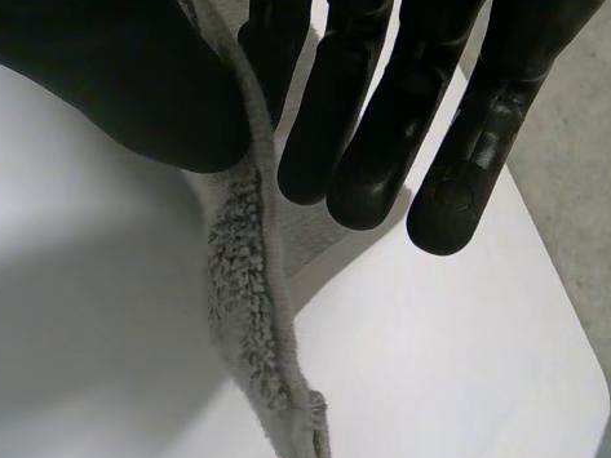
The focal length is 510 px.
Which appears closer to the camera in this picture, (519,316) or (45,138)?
(45,138)

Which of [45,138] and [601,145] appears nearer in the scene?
[45,138]

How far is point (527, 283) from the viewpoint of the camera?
601 mm

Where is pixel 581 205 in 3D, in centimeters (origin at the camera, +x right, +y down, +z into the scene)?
(34.6, -2.9, 64.9)

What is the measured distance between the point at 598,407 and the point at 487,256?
0.267 meters

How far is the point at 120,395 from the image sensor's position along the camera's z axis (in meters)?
0.231

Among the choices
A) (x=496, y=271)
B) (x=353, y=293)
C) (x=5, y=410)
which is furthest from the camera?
(x=496, y=271)

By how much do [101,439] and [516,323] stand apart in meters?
0.451

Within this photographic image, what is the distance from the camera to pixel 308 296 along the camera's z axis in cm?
34.0

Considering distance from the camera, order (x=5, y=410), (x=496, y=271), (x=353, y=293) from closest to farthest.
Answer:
1. (x=5, y=410)
2. (x=353, y=293)
3. (x=496, y=271)

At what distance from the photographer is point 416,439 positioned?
0.367 m

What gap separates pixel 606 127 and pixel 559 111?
0.055 m

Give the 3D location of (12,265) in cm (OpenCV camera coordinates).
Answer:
(-12.9, 1.6, 21.7)

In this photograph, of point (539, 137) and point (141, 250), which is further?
point (539, 137)

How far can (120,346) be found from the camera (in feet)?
0.784

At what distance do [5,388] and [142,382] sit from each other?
6.0 cm

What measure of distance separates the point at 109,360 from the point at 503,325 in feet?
1.348

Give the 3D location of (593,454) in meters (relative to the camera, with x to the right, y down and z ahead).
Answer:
(0.327, 0.257, 0.579)

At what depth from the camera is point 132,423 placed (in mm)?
230

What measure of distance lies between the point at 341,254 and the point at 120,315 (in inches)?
7.06

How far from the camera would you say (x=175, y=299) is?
0.267m

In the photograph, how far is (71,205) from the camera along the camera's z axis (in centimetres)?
24.1

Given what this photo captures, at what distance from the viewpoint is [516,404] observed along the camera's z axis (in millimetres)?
486
